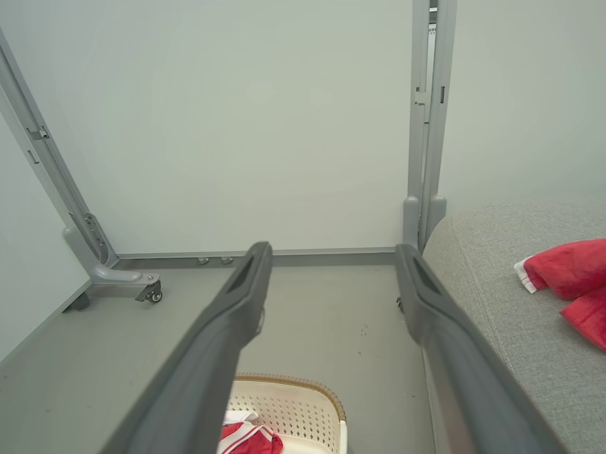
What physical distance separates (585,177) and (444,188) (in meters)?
0.33

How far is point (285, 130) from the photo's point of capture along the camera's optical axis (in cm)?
76.1

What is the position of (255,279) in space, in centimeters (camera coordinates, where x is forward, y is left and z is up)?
(9.3, 1.4, -1.6)

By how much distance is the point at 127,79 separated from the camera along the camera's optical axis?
29.82 inches

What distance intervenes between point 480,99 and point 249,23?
1.724 ft

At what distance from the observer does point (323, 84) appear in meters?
0.69

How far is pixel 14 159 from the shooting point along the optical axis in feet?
2.44

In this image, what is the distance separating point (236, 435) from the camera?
0.49 metres

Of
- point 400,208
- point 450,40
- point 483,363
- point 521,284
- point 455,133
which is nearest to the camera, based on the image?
point 483,363

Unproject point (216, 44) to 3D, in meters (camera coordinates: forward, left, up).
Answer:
(0.687, 0.189, 0.403)

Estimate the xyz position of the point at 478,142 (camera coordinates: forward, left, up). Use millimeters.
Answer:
(699, -413, 198)

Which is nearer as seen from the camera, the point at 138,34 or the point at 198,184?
the point at 138,34

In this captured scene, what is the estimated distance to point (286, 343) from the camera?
29.25 inches

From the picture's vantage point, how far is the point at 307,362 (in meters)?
0.69

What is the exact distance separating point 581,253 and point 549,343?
0.09 meters

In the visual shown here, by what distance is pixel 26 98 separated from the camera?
2.650 feet

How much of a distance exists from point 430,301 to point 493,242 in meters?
0.41

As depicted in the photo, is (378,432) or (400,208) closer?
(378,432)

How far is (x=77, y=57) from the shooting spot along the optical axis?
745mm

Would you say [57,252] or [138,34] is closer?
[138,34]

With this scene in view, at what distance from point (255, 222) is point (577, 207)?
72.9 cm

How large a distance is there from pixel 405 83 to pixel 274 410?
27.62 inches

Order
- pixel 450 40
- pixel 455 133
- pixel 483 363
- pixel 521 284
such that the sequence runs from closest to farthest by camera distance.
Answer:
pixel 483 363 → pixel 521 284 → pixel 450 40 → pixel 455 133
